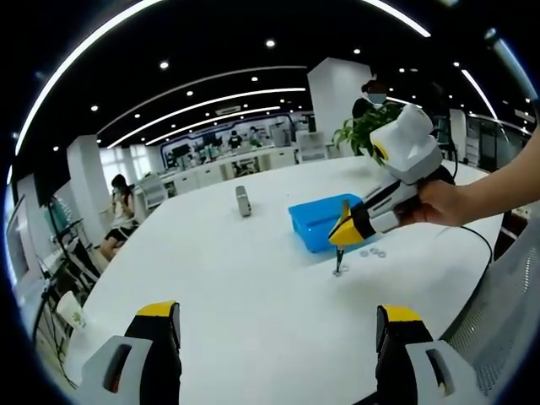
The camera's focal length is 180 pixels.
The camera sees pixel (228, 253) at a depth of 37 centimetres.
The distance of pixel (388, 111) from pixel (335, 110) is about 289 centimetres.
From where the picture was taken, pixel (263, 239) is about 39 centimetres away.
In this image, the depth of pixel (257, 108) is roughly 482 centimetres.
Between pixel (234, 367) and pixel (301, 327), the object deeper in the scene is pixel (301, 327).
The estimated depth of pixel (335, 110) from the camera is 283 centimetres.
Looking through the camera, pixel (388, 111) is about 54 centimetres away.
